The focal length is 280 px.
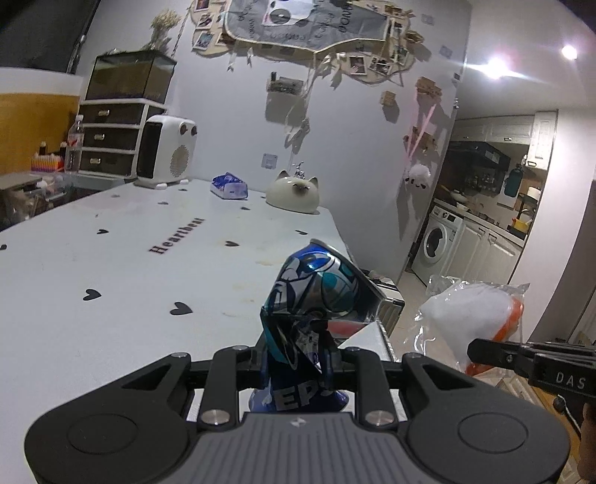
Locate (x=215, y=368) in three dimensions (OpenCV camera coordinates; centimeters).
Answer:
(-2.7, 3.2, 8.5)

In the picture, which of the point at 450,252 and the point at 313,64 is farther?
the point at 450,252

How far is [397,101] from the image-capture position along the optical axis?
87.7 cm

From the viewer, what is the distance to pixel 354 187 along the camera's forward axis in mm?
1030

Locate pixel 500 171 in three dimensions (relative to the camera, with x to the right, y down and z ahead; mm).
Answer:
(2162, -1075, 2234)

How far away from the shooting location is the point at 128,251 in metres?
0.378

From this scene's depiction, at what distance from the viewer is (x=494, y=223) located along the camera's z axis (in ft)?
7.427

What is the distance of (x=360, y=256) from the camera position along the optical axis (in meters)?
1.145

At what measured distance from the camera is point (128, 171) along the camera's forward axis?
78.8cm

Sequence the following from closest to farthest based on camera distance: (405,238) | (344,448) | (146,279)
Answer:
1. (344,448)
2. (146,279)
3. (405,238)

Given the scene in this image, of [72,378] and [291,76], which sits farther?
[291,76]

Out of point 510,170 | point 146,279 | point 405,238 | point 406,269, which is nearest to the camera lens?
point 146,279

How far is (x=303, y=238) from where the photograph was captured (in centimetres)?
64.5

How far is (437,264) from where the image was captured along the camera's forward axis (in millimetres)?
2556

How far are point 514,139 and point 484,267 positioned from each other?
3.872 ft

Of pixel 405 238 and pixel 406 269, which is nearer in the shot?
pixel 405 238

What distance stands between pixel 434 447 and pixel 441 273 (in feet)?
9.123

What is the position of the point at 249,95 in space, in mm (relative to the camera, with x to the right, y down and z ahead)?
(-182, -668, 890)

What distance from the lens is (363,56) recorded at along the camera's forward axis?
2.646ft

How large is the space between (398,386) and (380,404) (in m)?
0.030

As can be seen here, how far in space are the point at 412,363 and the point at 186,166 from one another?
3.207ft

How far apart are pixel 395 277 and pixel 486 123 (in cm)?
225.4

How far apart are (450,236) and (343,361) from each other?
108.59 inches
